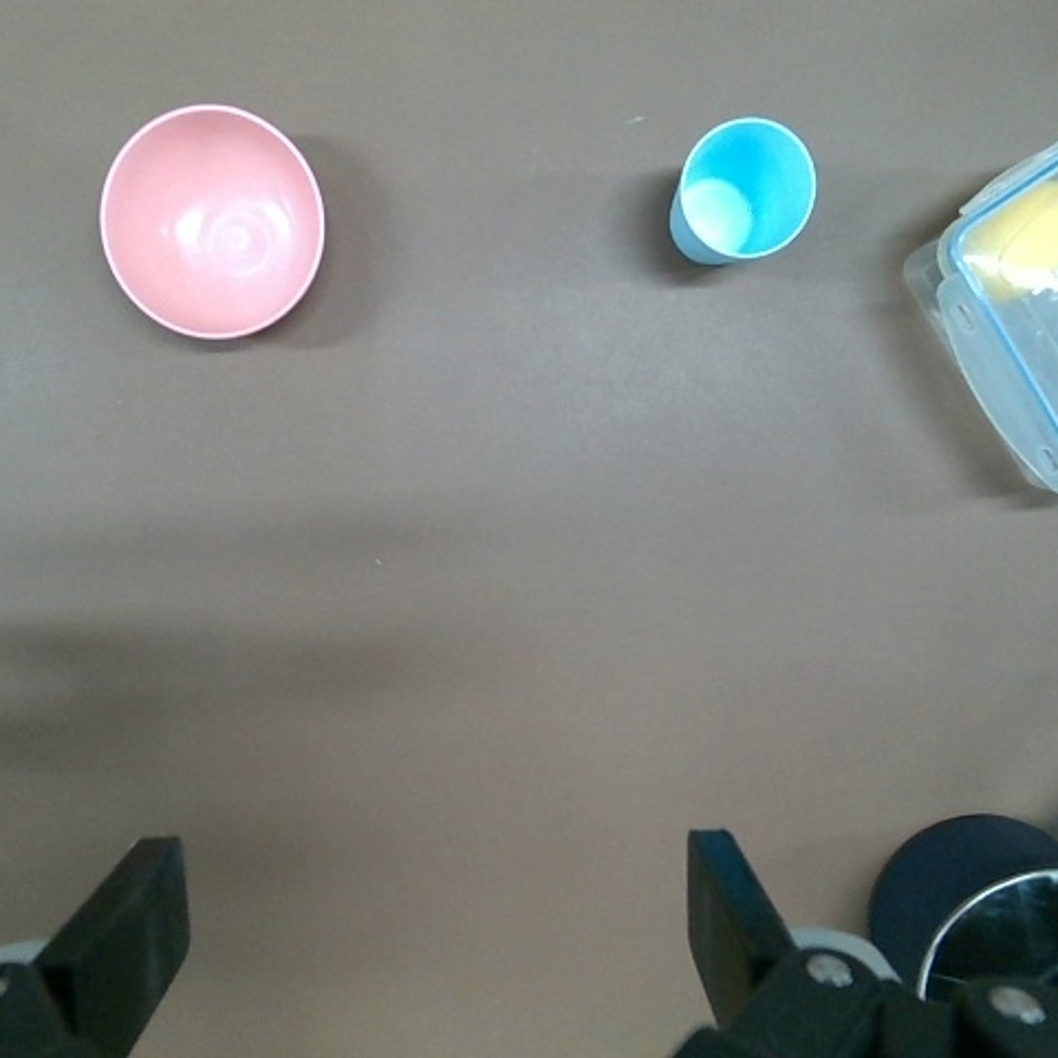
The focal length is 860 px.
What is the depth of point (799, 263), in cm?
55.7
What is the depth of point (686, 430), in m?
0.572
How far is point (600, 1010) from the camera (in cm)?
62.6
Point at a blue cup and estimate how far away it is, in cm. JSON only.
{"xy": [743, 199], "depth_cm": 54.6}
